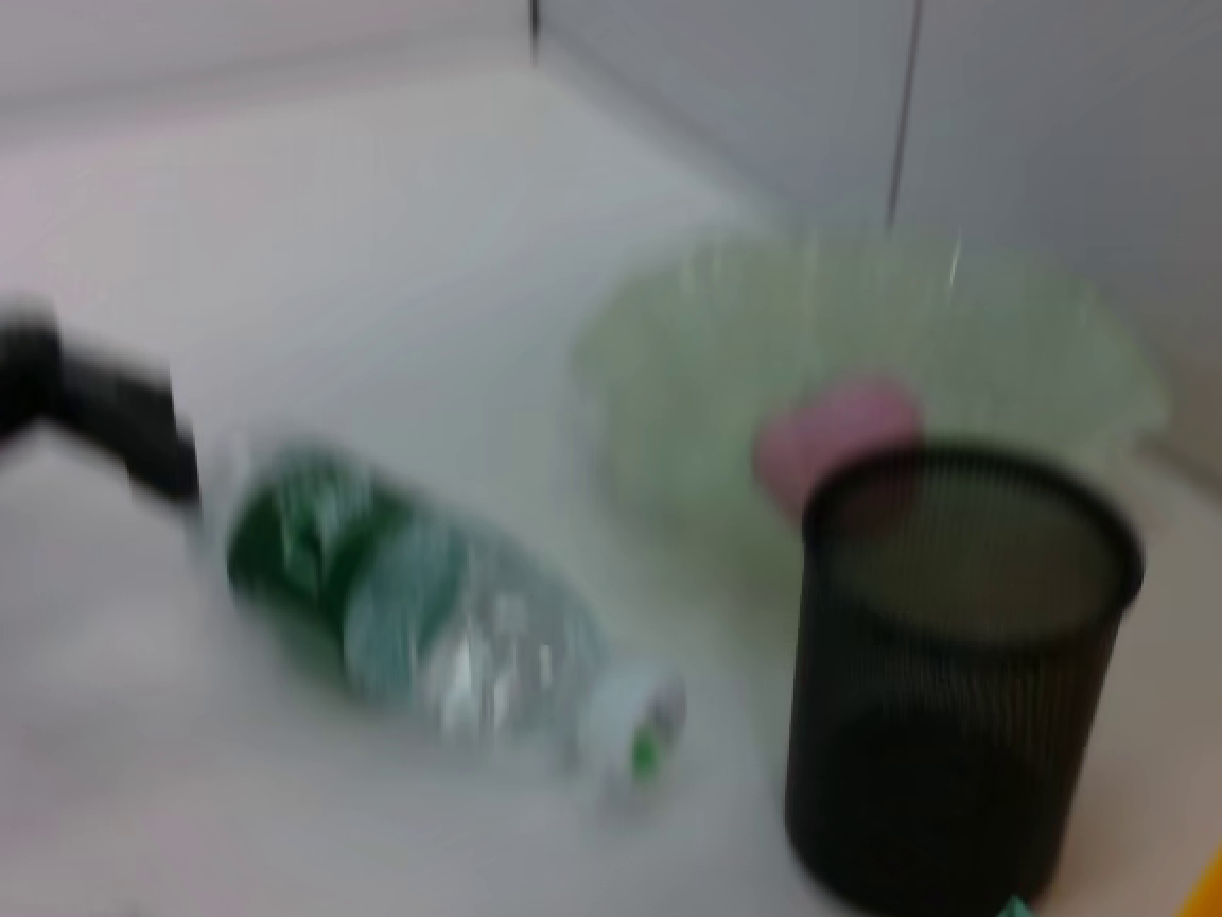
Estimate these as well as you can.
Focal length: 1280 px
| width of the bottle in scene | 6.3 centimetres. |
